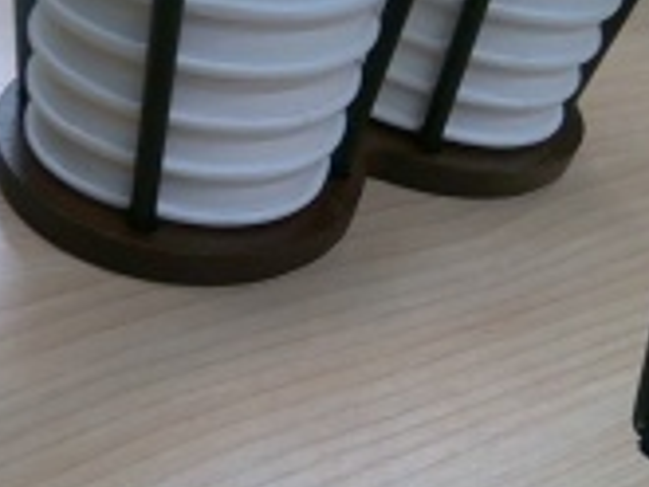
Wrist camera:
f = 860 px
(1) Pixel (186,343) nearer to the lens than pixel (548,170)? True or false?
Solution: True.
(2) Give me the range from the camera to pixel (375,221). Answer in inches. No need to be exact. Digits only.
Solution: 10
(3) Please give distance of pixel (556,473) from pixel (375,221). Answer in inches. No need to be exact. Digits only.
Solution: 3
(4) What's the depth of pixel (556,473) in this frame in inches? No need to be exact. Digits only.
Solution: 8
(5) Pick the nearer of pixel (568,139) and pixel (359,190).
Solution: pixel (359,190)
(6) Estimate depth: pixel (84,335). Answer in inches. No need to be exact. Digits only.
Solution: 8
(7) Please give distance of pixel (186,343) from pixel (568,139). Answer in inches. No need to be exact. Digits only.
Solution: 6
